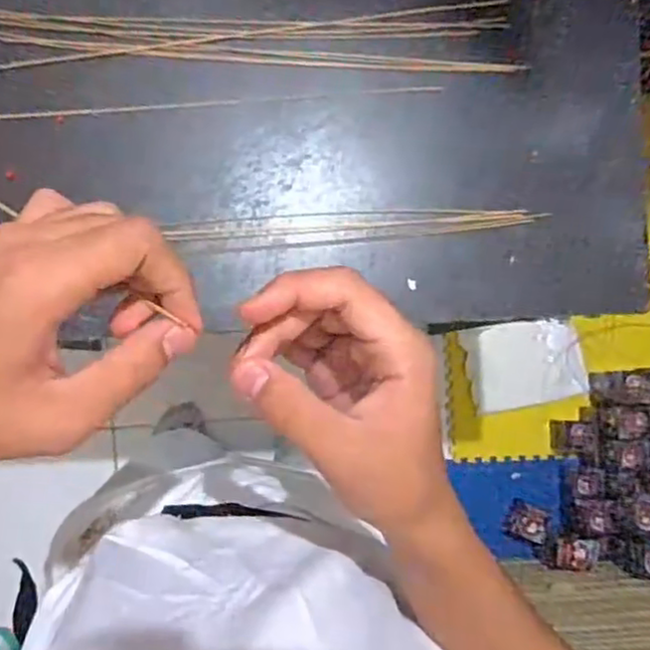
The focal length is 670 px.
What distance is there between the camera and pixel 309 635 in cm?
31.6

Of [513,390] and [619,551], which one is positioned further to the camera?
[513,390]

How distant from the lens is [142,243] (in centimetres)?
24.5

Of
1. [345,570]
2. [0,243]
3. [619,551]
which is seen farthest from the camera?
[619,551]

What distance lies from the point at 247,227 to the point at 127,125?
16.6 centimetres

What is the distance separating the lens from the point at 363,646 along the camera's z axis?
0.32 m

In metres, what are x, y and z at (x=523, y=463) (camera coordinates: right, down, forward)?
(0.402, 0.289, 1.431)

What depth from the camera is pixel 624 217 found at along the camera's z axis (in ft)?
2.45

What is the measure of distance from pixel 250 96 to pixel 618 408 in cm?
101.9

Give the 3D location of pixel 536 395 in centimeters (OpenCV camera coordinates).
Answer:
(42.8, 14.8, 144.2)

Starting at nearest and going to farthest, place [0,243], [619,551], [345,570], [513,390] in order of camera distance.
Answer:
[0,243], [345,570], [619,551], [513,390]

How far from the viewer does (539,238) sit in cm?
73.2

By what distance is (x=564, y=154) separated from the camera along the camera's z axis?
0.74m

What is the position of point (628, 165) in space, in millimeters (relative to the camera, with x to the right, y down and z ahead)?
(304, -160, 736)

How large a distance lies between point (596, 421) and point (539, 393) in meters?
0.12

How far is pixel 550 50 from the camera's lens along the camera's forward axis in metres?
0.73

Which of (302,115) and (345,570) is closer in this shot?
(345,570)

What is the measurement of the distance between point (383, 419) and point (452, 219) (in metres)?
0.45

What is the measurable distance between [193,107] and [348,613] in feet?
1.77

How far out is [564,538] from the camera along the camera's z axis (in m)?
1.35

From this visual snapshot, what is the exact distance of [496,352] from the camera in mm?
1448

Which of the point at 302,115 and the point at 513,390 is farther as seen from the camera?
the point at 513,390

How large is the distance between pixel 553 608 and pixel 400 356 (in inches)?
42.06
